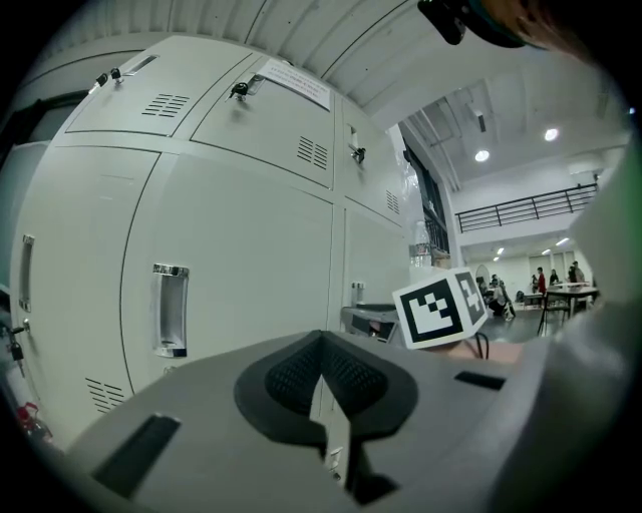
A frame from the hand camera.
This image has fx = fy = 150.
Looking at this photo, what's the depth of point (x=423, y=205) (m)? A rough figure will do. 2.74 m
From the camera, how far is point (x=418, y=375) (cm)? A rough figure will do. 5 cm
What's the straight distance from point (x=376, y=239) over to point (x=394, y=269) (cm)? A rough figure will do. 11 cm
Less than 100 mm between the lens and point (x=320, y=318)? No
